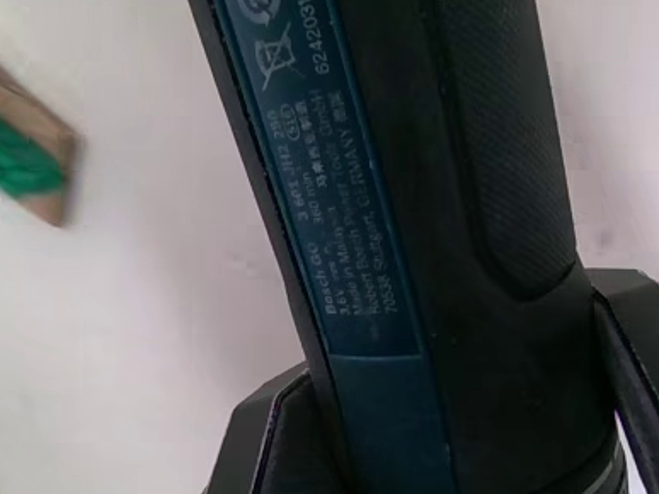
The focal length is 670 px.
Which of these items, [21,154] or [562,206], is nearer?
[562,206]

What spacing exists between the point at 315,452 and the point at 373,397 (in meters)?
0.012

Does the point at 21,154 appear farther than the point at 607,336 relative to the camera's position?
Yes

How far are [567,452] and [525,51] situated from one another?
44 millimetres

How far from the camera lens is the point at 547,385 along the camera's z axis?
7.2 centimetres

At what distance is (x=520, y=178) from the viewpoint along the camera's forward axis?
6.7 centimetres

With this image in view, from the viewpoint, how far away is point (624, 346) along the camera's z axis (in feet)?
0.224

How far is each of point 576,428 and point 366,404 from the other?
2.5cm

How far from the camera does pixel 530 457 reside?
7.2 cm

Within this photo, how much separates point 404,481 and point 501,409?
14mm

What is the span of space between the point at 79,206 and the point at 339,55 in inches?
4.81

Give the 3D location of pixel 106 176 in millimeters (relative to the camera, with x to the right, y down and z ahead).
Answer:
(-51, -16, 163)

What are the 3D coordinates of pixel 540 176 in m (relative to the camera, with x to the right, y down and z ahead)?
(0.022, -0.007, 0.068)

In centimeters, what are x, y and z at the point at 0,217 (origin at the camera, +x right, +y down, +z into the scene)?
(-8.2, -0.7, 18.0)

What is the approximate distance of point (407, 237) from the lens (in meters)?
0.065

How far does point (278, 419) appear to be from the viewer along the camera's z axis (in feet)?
0.254

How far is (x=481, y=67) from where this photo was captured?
64mm

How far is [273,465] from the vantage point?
0.230ft

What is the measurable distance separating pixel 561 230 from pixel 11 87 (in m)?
0.145

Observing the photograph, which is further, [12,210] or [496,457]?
[12,210]

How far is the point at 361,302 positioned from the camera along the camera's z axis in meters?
0.068
